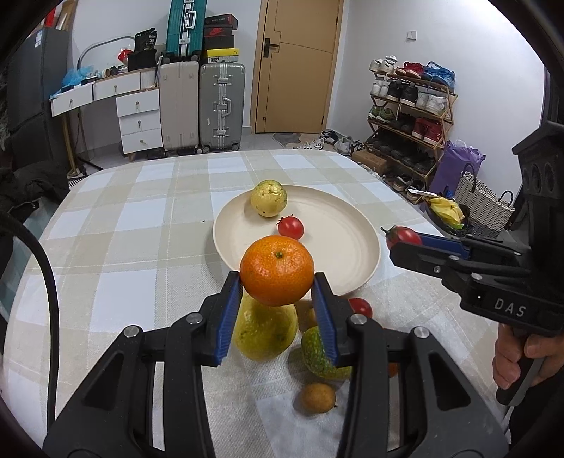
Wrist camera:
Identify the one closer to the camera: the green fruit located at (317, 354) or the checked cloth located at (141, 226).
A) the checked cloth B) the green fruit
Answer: B
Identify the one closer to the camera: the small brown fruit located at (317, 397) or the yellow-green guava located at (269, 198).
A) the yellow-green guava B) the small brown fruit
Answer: B
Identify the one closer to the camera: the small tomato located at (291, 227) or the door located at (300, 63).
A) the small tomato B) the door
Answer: A
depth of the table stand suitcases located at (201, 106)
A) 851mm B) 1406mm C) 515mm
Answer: B
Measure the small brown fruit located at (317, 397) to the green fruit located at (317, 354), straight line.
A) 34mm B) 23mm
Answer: A
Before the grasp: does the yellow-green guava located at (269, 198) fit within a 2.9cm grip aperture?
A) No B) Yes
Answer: A
